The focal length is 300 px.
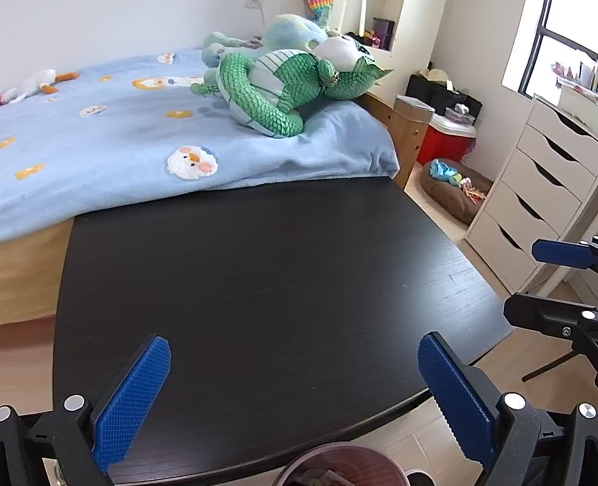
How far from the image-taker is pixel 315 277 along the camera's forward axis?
36.9 centimetres

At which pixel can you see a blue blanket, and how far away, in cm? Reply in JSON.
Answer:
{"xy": [95, 152], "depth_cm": 45.0}

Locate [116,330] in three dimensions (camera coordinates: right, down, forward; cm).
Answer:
(-19.2, 9.0, 26.7)

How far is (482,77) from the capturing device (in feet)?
4.38

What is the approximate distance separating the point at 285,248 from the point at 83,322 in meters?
0.27

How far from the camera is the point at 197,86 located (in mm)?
598

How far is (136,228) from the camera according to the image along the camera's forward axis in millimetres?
383

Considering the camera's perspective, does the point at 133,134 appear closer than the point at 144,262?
No

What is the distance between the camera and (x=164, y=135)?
53.8 centimetres

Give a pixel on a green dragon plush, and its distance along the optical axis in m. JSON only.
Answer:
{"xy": [286, 88], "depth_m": 0.533}

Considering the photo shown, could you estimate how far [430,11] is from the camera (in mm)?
1240

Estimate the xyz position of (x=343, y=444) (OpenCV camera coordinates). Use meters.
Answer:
(0.065, 0.291, 0.365)

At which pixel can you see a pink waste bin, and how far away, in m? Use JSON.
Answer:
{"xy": [373, 462], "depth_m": 0.375}

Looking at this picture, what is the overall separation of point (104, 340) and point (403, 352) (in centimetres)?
32.2

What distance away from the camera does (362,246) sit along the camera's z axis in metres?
0.42

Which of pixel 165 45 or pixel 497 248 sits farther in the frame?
pixel 165 45

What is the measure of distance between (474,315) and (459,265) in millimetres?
96

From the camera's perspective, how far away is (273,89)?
1.727 feet

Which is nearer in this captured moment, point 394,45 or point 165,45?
point 165,45

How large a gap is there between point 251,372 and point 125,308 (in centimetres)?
15.7
